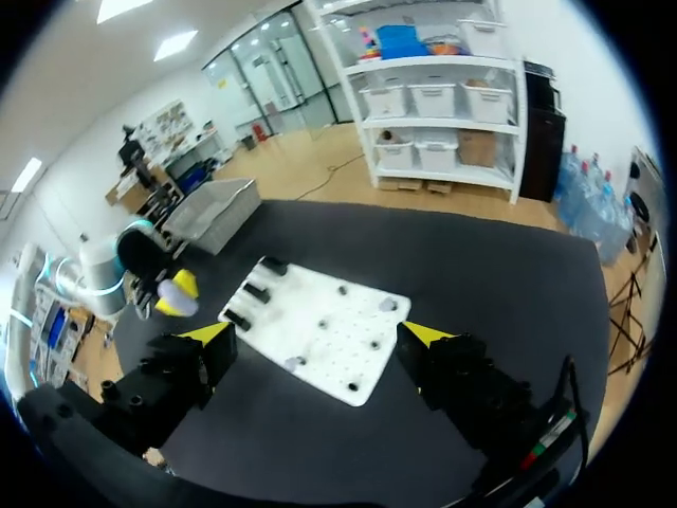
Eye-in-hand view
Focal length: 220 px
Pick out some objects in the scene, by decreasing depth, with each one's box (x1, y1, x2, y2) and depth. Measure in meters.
1. white storage bin: [376, 142, 414, 170]; 1.496 m
2. white storage bin: [415, 131, 459, 174]; 1.281 m
3. white metal shelf: [363, 115, 519, 135]; 1.204 m
4. brown cardboard box: [459, 130, 496, 167]; 1.204 m
5. white storage bin: [360, 78, 407, 117]; 1.190 m
6. white metal shelf: [377, 164, 514, 190]; 1.173 m
7. white storage bin: [408, 76, 456, 117]; 1.002 m
8. gray plastic bin: [163, 179, 261, 255]; 0.713 m
9. white pegboard: [219, 264, 410, 406]; 0.285 m

